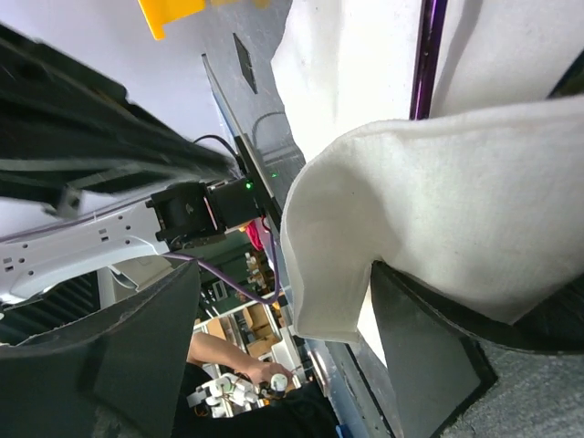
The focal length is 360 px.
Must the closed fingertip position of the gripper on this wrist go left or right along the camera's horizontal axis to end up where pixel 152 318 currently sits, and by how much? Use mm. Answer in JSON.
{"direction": "left", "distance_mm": 35}

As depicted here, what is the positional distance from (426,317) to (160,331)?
7.3 centimetres

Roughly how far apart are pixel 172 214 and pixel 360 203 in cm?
40.6

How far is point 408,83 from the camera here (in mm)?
92

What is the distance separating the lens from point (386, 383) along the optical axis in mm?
247

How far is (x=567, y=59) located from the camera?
53 mm

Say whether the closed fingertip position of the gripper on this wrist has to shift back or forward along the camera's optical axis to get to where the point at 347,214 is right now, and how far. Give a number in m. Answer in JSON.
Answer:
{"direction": "back", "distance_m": 0.044}

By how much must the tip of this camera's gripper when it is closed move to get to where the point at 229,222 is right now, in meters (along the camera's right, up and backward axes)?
(-0.083, 0.017, -0.349)

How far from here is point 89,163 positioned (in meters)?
0.141

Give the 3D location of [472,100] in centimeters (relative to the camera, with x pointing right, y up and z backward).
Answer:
(3.8, 2.5, -7.3)

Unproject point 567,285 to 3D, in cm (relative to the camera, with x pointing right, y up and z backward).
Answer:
(5.4, -1.3, -6.9)

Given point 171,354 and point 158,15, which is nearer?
point 171,354

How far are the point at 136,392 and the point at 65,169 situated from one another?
0.098m

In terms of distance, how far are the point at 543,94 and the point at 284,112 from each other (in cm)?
18.7

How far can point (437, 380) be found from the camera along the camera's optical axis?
0.084 metres

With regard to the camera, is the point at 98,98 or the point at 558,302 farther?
the point at 98,98

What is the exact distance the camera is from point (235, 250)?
587.1 centimetres

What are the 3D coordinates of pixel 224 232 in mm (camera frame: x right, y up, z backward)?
(-93, -17, -499)

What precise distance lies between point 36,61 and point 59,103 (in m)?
0.016

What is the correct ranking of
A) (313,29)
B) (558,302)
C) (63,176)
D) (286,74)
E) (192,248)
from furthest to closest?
(192,248) > (286,74) > (63,176) > (313,29) > (558,302)

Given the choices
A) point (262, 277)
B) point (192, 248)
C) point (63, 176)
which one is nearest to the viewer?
point (63, 176)

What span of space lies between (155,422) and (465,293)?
0.295 feet

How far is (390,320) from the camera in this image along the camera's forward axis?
0.123 m

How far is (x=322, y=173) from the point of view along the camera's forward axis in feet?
0.304

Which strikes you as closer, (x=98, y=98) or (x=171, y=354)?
(x=171, y=354)

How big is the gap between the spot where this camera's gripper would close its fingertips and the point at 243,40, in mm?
198

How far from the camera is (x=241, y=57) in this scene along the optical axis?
295 millimetres
